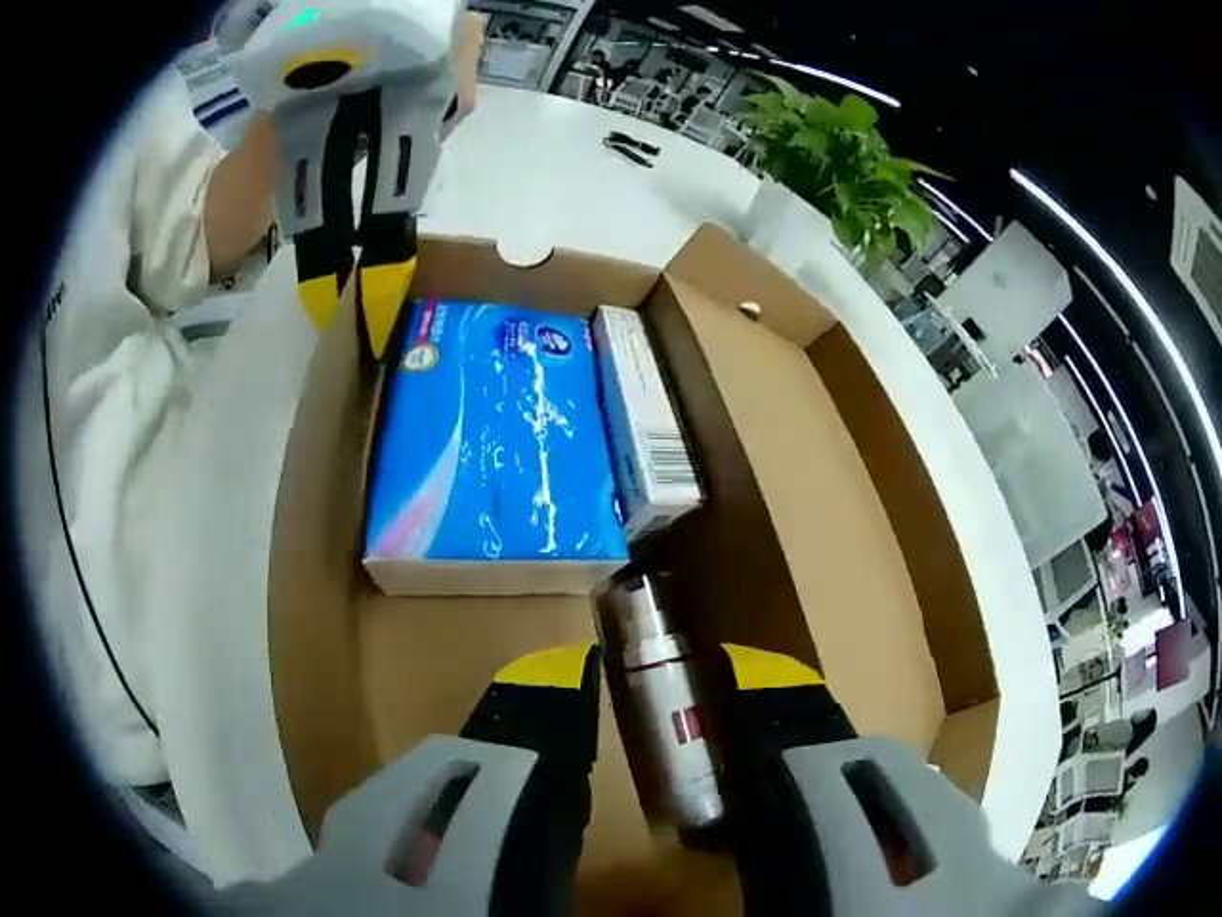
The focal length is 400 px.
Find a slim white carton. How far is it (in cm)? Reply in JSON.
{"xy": [646, 415], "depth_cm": 17.6}
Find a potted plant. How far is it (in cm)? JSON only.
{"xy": [842, 155], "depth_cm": 39.3}
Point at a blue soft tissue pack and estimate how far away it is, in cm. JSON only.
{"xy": [497, 428], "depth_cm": 15.0}
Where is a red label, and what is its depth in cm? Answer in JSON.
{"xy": [690, 726], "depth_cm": 14.2}
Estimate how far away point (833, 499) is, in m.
0.185
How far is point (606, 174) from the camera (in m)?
0.524
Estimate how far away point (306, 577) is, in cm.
8.8
